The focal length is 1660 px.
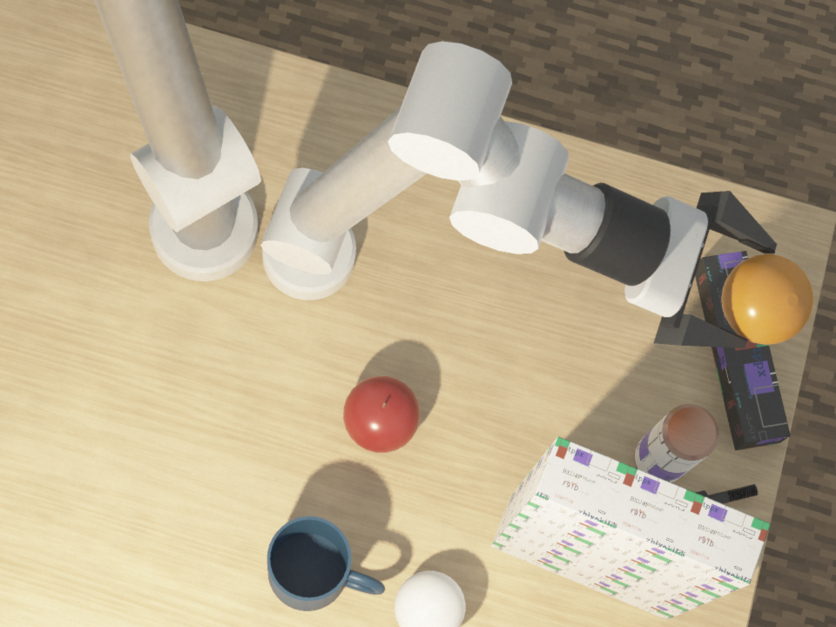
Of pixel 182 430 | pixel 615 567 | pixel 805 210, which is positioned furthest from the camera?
pixel 805 210

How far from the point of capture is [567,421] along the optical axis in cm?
164.9

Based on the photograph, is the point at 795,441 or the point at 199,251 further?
the point at 795,441

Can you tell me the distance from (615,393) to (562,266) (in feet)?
0.46

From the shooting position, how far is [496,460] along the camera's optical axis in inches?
64.29

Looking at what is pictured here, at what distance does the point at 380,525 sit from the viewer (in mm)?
1606

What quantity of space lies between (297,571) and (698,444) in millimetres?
399

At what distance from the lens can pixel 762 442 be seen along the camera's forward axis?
163.4 cm

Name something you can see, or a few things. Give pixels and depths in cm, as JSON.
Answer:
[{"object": "box", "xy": [628, 532], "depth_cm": 132.0}, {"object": "ball", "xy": [429, 601], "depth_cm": 152.4}]

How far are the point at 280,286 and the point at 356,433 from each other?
0.17m

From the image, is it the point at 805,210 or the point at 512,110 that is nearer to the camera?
the point at 805,210

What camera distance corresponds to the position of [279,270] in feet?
5.36

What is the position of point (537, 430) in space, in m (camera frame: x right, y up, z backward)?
(0.119, -0.116, -1.644)

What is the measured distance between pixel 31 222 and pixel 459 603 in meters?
0.57

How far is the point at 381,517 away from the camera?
1609mm

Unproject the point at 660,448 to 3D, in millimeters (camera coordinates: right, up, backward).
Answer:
(225, -125, -1537)

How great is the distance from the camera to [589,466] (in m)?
1.33

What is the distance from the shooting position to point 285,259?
1.57m
